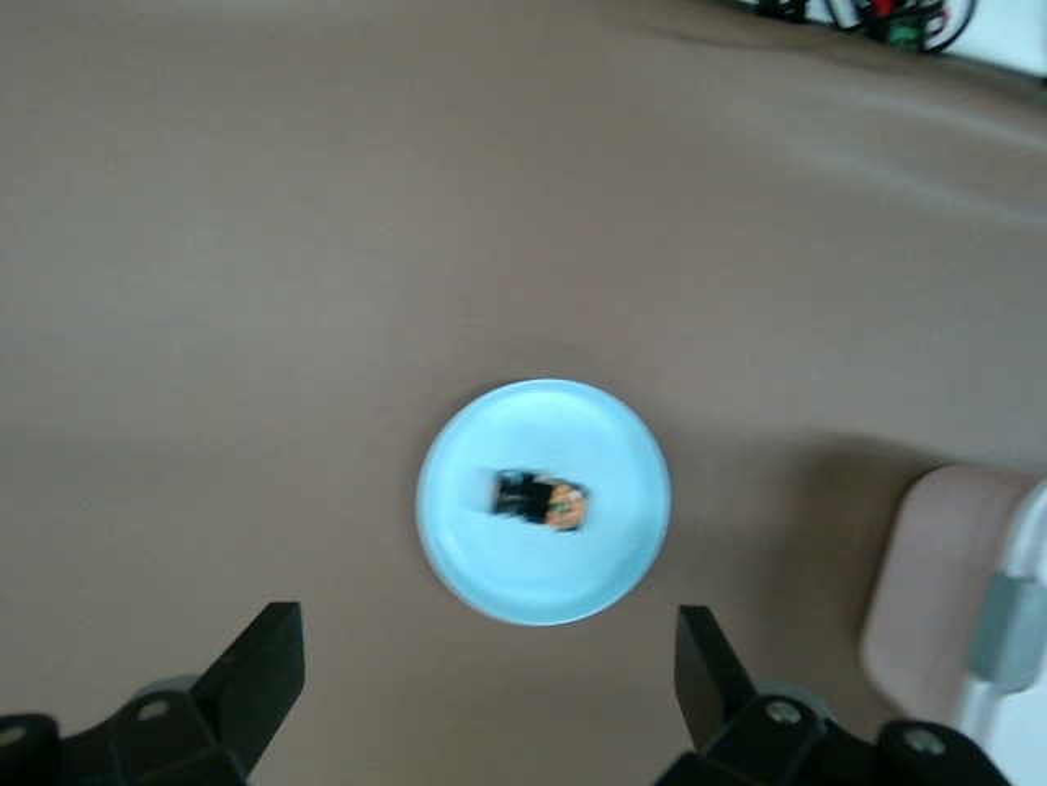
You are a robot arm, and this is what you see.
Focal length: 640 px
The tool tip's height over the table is 325 millimetres.
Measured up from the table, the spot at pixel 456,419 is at 17 millimetres.
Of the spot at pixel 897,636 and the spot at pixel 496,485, the spot at pixel 496,485 is lower.
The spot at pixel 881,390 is 0 millimetres above the table.
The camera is 486 millimetres above the table.
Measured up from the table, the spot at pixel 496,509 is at 16 millimetres.
